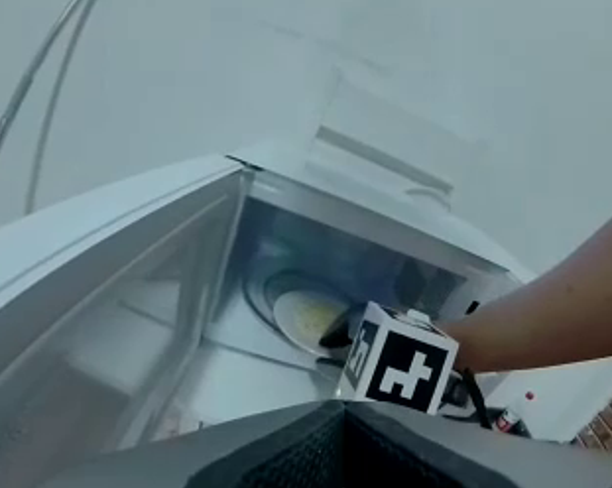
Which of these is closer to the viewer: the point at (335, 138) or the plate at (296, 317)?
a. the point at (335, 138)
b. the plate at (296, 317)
b. the plate at (296, 317)
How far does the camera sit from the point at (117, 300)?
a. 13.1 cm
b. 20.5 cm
a. 13.1 cm
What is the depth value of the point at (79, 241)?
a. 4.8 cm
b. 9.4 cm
b. 9.4 cm
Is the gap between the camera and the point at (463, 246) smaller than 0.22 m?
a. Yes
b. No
b. No
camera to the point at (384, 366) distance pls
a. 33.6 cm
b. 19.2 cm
b. 19.2 cm
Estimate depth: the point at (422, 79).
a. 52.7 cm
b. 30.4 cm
a. 52.7 cm
